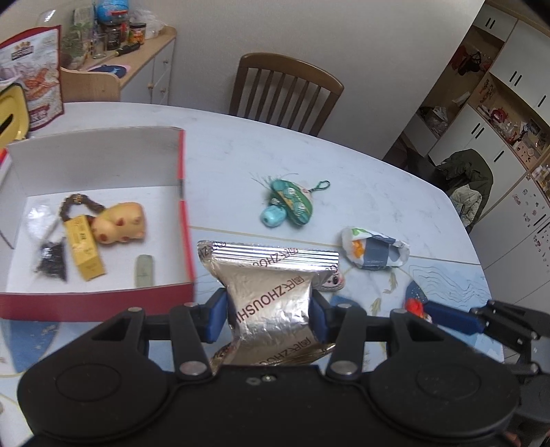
**Question:** Edge to edge, how wide is the small light blue bead seen at x=274, y=216? Measure in centimetres.
**Answer:** I'd say 3.2 centimetres.

**Question:** closer to camera: the small light blue bead seen at x=274, y=216 or the silver foil packet seen at x=268, y=283?
**Answer:** Looks like the silver foil packet.

